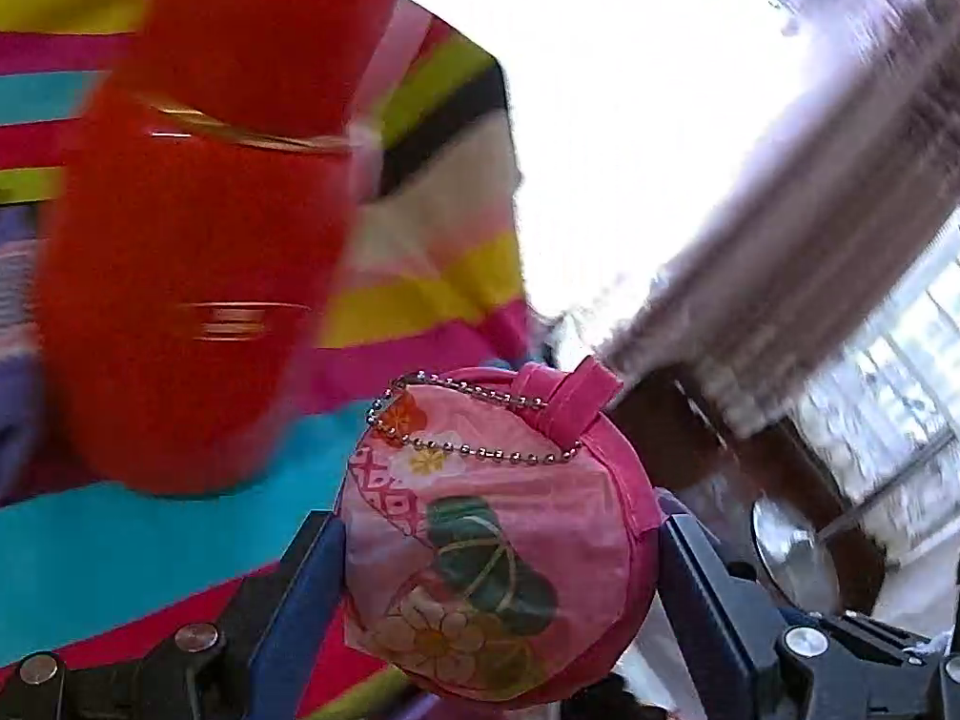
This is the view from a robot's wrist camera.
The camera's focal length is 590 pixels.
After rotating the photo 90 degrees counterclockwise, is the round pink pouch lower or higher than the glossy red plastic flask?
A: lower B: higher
B
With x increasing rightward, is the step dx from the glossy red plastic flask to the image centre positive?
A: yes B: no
A
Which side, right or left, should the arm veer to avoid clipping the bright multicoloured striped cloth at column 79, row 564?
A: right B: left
A
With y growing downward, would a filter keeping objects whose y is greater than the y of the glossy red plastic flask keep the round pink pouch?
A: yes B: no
A
